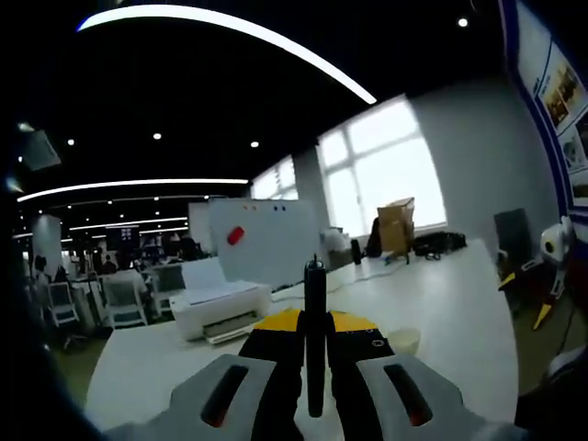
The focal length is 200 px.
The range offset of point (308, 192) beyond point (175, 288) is 179 centimetres.
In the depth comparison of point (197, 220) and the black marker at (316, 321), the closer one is the black marker at (316, 321).
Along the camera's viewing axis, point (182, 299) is 61 centimetres out.
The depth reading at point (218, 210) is 104 centimetres.
